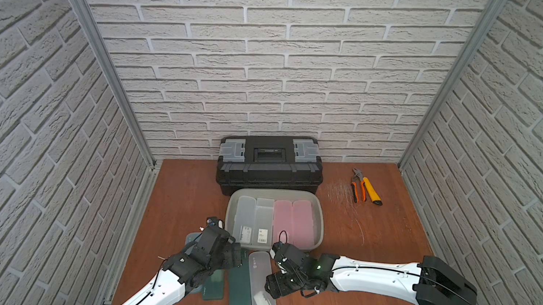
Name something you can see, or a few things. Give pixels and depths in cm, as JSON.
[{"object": "yellow utility knife", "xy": [376, 199], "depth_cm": 109.0}, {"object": "black plastic toolbox", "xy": [249, 162], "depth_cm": 98.7}, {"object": "orange handled pliers", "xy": [359, 175], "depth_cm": 118.2}]
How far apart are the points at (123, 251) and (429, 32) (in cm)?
129.1
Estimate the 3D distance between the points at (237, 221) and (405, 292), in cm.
64.3
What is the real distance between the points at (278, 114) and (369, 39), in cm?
40.1
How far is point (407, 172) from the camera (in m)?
1.253
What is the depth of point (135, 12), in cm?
79.5
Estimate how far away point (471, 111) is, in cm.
86.0
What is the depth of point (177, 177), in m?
1.190
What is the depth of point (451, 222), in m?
0.954
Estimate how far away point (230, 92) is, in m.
1.003
